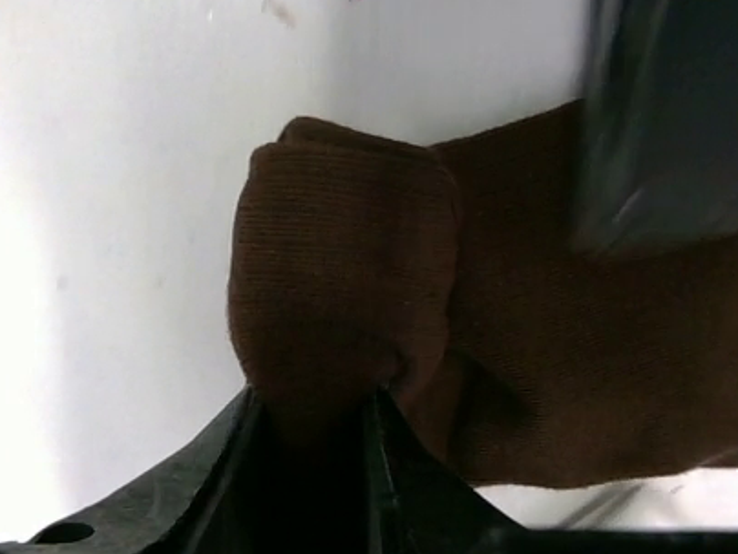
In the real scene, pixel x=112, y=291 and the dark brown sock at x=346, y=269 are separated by 6.0 centimetres, point to point.
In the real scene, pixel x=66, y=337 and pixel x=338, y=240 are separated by 7.4 centimetres, point to point.
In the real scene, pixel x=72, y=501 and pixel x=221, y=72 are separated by 11.1 centimetres, point to point.
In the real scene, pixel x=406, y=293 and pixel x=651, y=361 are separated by 5.4 centimetres, point to point.
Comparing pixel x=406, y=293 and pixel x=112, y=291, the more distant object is pixel x=112, y=291.
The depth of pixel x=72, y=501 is 17.3 centimetres.
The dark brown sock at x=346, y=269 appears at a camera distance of 12.6 centimetres.
